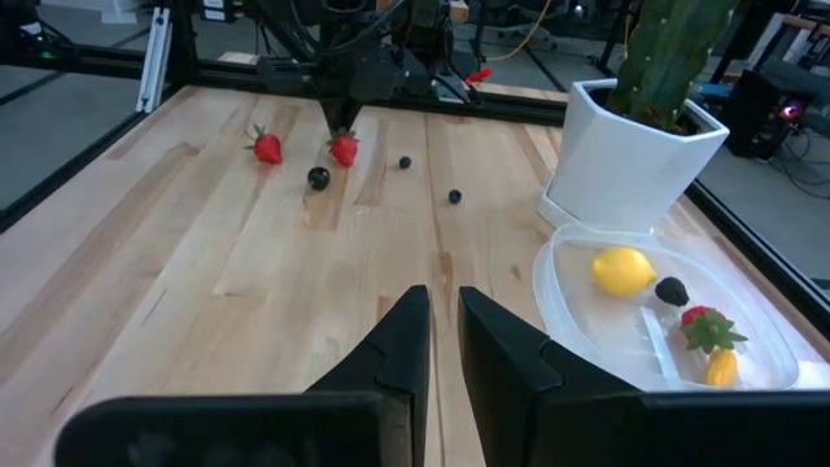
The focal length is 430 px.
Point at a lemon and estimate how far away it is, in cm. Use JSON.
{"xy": [624, 273], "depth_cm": 36.5}
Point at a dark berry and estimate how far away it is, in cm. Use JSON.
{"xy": [669, 291], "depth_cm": 37.4}
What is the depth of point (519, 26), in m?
4.656
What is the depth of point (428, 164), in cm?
54.1
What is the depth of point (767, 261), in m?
0.445
